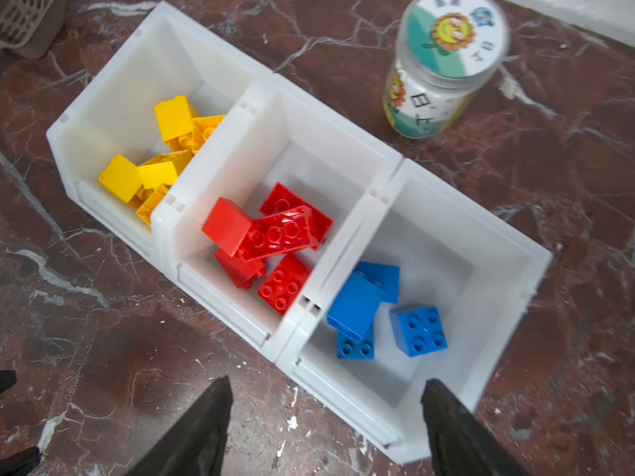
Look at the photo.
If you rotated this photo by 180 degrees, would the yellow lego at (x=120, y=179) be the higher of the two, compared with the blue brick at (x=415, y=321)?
no
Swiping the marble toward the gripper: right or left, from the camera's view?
left
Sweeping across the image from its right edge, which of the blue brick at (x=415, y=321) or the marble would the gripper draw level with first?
the marble
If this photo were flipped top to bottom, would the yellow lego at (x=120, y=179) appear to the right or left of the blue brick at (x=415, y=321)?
left
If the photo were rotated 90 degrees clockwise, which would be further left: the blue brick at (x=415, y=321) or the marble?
the blue brick
